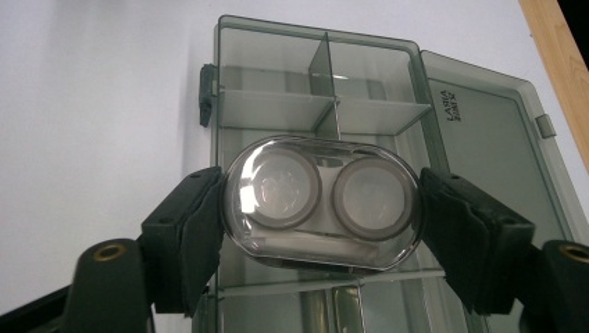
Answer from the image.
Point to a small oval case. Return JSON. -> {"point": [322, 201]}
Give the depth of the spot at pixel 28,65 relative to the camera. Use inches. Return JSON. -> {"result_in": 6.9}
Between the spot at pixel 65,114 and the spot at pixel 242,97, how far is it (inches)? Return JSON. -> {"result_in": 4.1}
